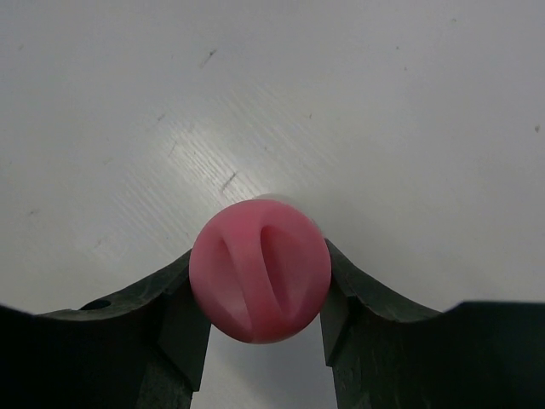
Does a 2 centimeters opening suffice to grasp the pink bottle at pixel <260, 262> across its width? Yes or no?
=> no
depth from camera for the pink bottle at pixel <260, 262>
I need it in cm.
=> 9.5
